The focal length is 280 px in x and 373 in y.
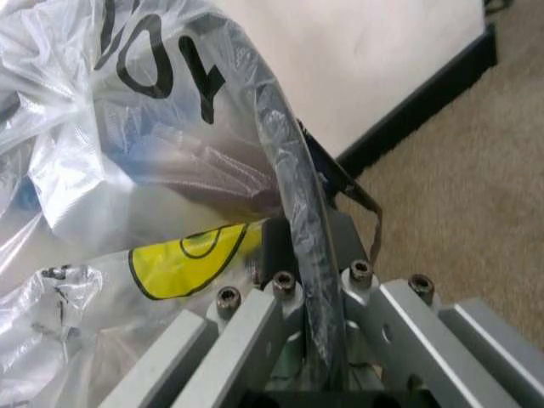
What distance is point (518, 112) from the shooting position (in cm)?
36.8

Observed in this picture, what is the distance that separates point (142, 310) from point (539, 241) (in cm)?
37.7

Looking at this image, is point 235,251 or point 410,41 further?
point 410,41

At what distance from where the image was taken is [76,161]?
122 millimetres

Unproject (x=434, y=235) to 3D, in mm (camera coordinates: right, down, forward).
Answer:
(217, 29, 358)

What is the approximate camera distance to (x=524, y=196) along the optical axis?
315 millimetres

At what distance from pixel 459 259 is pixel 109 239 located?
14.24 inches

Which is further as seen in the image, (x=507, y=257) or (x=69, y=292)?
(x=507, y=257)

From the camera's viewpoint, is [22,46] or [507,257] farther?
[507,257]

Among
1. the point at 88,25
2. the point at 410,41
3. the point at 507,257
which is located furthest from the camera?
the point at 410,41

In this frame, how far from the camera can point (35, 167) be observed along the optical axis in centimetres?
12.6

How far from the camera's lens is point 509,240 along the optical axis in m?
0.303

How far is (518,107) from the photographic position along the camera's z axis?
0.371 meters

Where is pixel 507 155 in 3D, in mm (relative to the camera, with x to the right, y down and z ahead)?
(305, -47, 349)

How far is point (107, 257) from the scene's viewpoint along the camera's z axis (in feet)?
0.416

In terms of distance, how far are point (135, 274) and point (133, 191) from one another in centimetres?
2.8

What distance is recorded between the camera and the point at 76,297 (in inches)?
5.10

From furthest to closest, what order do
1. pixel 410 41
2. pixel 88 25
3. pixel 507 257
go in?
pixel 410 41, pixel 507 257, pixel 88 25

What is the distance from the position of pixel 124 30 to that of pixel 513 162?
1.411ft

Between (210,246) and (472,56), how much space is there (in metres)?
0.482

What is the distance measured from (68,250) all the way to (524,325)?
0.372 m

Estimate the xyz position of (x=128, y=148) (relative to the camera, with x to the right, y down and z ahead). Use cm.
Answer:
(-6.2, -1.9, 12.1)

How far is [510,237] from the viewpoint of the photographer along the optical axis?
30.4 centimetres
